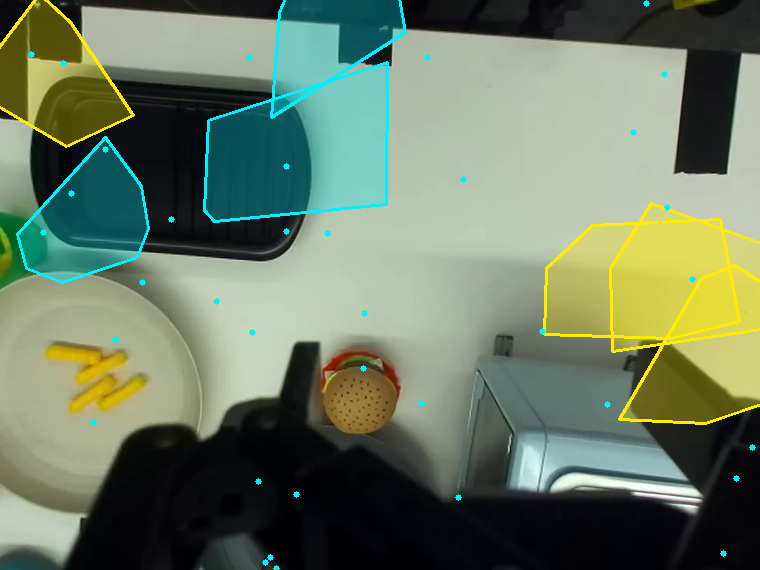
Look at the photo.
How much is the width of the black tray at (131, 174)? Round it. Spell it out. Sixteen centimetres
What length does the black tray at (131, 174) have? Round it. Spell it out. Twenty-six centimetres
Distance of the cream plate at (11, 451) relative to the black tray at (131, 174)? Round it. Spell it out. Thirty centimetres
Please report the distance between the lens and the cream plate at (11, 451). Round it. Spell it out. Fifty-eight centimetres
